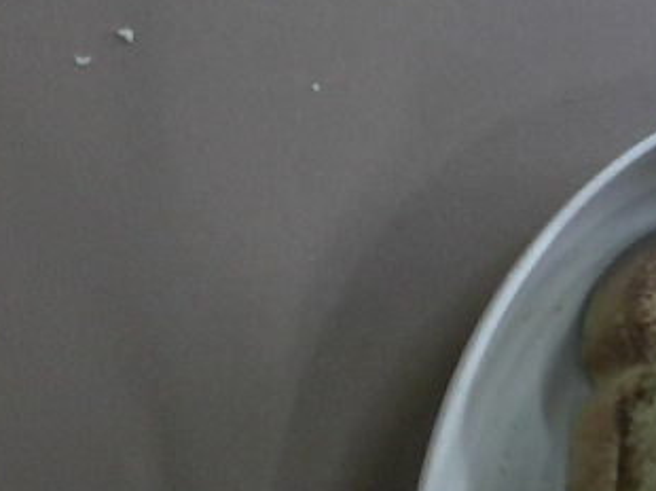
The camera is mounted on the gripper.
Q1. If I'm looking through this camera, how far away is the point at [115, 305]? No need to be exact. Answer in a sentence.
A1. The camera is separated from the point at [115, 305] by 0.17 meters.

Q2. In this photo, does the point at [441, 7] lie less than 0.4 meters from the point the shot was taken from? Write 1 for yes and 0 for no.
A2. 1

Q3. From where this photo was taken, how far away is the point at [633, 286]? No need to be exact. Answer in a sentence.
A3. The depth of the point at [633, 286] is 0.18 meters.

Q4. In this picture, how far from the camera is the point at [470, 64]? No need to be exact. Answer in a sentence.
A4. From the look of it, the point at [470, 64] is 0.20 meters from the camera.

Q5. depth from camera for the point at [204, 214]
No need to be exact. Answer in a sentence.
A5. The z-distance from the camera to the point at [204, 214] is 0.18 meters.

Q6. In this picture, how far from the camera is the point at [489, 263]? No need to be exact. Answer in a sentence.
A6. Measured from the camera, the point at [489, 263] is 0.19 meters away.

